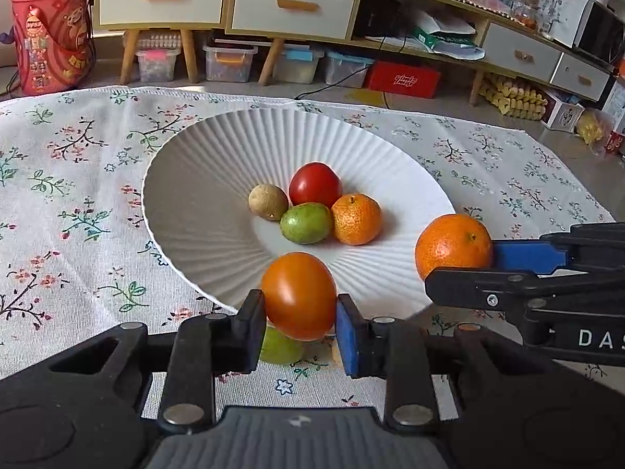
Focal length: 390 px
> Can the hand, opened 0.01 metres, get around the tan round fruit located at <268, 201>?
No
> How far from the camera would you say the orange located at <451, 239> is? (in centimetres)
Around 17.1 centimetres
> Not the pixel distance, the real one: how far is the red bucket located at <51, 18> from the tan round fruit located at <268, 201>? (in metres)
Around 1.037 metres
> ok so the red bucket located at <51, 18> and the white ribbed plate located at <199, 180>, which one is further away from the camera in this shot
The red bucket
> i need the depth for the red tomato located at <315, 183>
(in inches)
Around 10.4 inches
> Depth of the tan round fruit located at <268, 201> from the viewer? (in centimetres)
Around 25.6 centimetres
